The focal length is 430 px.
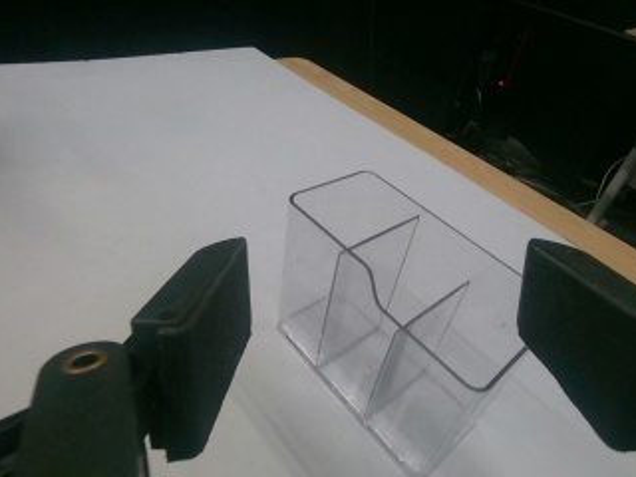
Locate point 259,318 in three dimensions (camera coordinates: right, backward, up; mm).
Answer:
(-38, -287, -53)

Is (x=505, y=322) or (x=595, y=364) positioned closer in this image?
(x=595, y=364)

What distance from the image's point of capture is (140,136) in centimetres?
44.7

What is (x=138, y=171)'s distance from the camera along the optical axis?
0.40m

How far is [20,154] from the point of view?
1.284ft

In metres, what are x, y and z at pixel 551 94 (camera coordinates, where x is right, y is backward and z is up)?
(1.070, -1.921, 0.660)

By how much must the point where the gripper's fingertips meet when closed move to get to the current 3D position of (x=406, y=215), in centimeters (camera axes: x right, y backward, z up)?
(3.7, -13.5, 2.0)

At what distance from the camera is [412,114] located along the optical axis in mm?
1808

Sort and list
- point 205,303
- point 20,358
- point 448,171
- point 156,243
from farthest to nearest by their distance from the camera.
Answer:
point 448,171, point 156,243, point 20,358, point 205,303

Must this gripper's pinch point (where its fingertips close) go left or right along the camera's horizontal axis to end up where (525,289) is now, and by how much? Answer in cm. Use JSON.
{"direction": "right", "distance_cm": 3.3}

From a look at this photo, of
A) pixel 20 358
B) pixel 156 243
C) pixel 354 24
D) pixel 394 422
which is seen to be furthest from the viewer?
pixel 354 24

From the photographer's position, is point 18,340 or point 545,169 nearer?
point 18,340

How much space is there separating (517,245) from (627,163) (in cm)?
144.8

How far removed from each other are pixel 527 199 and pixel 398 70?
1.36 meters

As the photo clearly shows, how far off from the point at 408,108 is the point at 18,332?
1.74 m

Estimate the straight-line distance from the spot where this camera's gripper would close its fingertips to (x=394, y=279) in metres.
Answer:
0.15

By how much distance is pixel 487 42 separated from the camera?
1.97m

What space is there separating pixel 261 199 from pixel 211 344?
32.5 cm

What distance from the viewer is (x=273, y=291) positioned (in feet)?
1.01

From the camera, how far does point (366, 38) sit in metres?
1.61

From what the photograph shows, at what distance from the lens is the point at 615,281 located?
7.7cm

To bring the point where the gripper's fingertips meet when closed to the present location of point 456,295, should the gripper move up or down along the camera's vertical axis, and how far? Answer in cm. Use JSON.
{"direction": "down", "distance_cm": 2.3}

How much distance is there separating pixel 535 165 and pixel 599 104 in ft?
1.36

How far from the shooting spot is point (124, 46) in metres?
0.76

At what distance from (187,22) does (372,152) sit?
22.63 inches

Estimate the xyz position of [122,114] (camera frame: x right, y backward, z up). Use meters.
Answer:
(-0.212, -0.478, 0.135)
